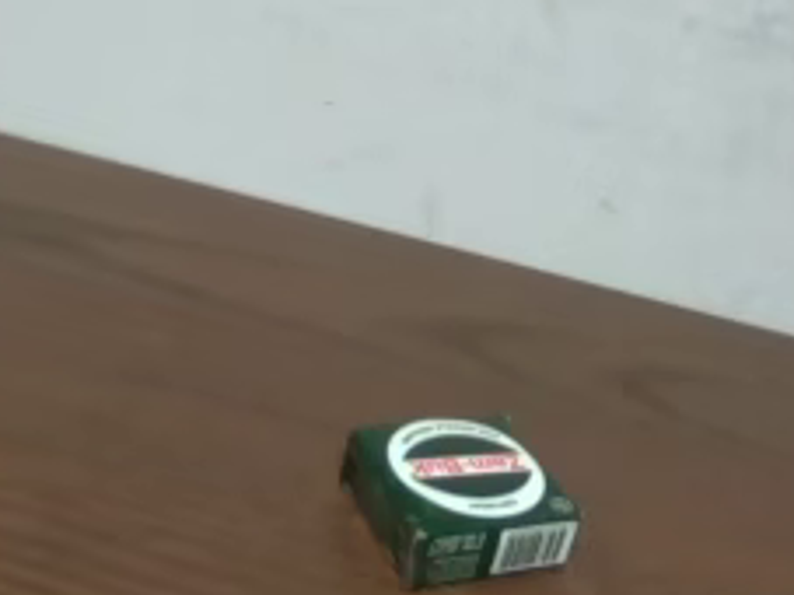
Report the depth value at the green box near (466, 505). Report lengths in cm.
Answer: Its depth is about 37.5 centimetres.
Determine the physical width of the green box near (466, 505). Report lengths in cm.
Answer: I'd estimate 6.8 centimetres.
